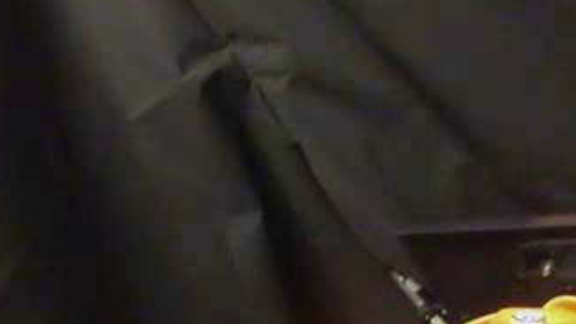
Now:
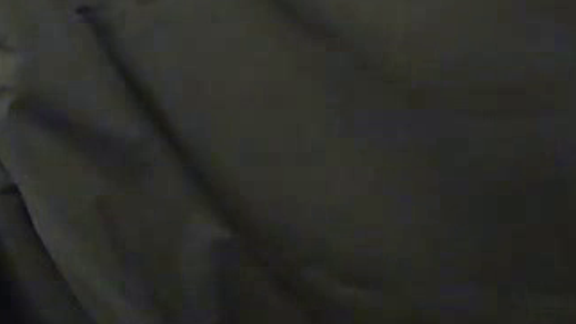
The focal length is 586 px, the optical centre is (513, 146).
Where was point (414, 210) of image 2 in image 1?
out of view
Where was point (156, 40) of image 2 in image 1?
[401, 18]
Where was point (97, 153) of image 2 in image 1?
[362, 108]
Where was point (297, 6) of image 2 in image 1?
out of view
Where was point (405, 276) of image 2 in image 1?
out of view
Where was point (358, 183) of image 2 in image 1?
out of view
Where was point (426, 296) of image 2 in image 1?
out of view
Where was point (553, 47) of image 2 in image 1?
out of view
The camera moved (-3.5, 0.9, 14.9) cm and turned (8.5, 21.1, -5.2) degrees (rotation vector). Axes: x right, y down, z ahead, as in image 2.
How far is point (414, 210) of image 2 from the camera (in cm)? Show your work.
In image 1: out of view, so can't triangulate
Depth by eye ≈ 53.2 cm
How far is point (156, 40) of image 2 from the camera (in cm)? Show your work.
In image 1: (401, 18)
Lens distortion: too large to triangulate
Depth by eye ≈ 46.5 cm
